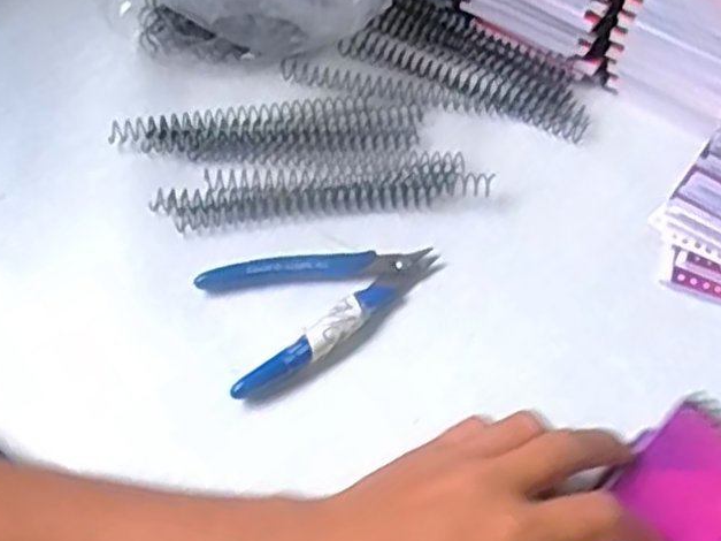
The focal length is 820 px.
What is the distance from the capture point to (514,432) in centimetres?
33.7

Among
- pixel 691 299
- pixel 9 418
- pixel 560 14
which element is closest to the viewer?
pixel 9 418

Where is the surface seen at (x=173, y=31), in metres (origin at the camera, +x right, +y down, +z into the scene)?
(-0.114, -0.145, 0.498)

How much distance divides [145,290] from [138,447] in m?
0.085

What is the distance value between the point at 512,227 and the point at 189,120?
0.625ft

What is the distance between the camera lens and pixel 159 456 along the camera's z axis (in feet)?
1.189

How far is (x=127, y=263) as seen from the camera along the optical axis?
422 millimetres

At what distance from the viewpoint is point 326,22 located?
45.5 cm

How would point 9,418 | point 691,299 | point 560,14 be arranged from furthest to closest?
1. point 560,14
2. point 691,299
3. point 9,418

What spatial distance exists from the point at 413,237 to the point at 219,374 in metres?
0.129

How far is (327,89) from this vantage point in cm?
49.1

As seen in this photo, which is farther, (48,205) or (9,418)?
(48,205)

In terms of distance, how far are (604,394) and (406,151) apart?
17.3 cm

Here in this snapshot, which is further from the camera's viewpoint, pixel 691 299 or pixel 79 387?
pixel 691 299

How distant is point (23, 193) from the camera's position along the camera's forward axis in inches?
17.52

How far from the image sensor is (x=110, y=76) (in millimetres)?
489

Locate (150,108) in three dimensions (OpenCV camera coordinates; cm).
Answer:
(-12.3, -9.5, 47.8)

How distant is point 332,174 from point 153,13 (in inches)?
6.14

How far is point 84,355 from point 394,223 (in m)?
0.174

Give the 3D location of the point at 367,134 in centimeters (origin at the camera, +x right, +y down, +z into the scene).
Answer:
(0.4, -7.9, 47.2)

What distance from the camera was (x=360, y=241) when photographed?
43.8cm

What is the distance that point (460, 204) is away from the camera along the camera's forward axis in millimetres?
452

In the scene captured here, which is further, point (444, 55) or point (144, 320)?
point (444, 55)
